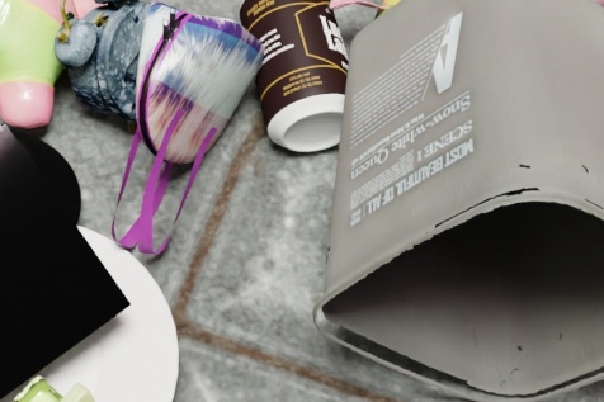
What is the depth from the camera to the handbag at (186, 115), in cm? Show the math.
Edge pixels: (208, 16), (150, 256)
True size parallel to the image plane ~ 17.4 cm
Apparent size = sqrt((208 - 150)**2 + (256 - 16)**2) = 247 px
Focal length ~ 1160 px
Distance = focal length * true size / apparent size = 1160 * 17.4 / 247 = 81.7 cm
